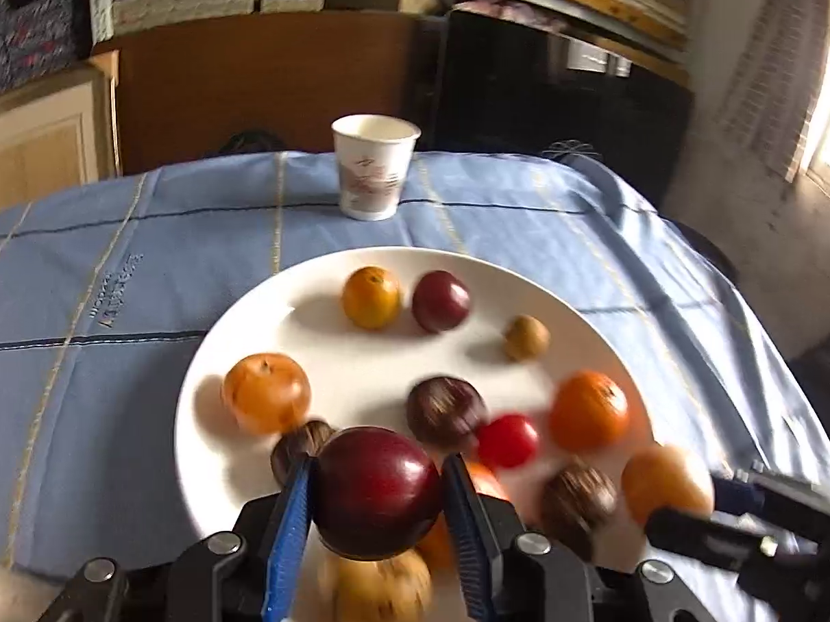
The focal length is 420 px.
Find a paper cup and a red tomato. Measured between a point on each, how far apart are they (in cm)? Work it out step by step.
Paper cup: at (373, 146), depth: about 31.0 cm
Red tomato: at (506, 440), depth: about 19.6 cm
Difference across the image: about 22.2 cm
Depth difference = 31.0 - 19.6 = 11.4 cm
Distance = sqrt(difference across the image^2 + depth difference^2) = sqrt(22.2^2 + 11.4^2) = 25.0 cm
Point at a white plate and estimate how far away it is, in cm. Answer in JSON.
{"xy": [362, 375], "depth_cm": 24.7}
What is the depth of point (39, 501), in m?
0.169
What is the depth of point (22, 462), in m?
0.181
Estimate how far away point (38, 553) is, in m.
0.151
